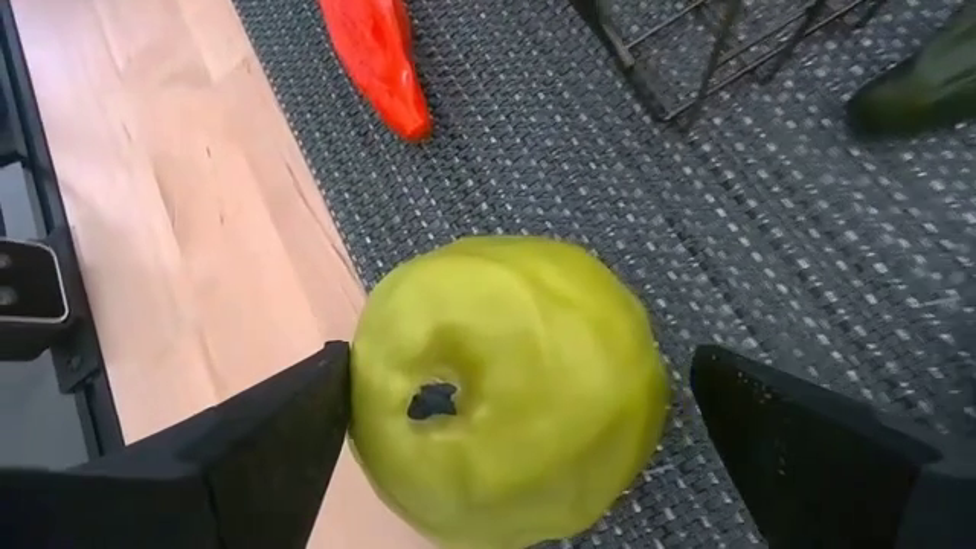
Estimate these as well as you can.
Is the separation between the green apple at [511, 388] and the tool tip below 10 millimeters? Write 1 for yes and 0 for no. 0
